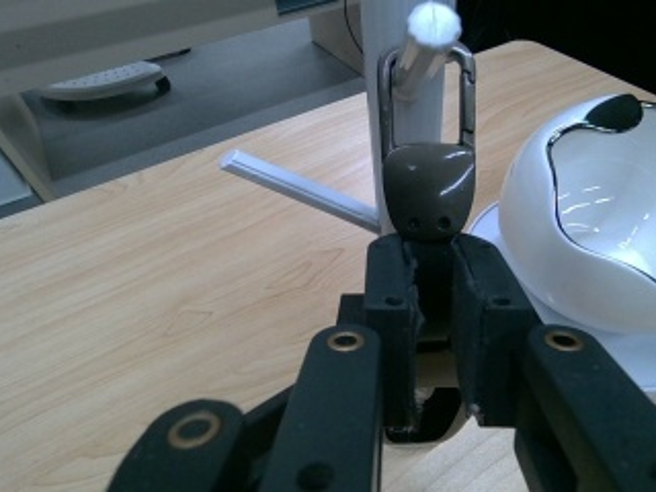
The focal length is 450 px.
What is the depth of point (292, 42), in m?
1.957
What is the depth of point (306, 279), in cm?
30.6
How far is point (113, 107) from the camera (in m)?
1.611
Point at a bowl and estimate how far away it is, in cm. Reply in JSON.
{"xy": [632, 201], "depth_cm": 28.9}
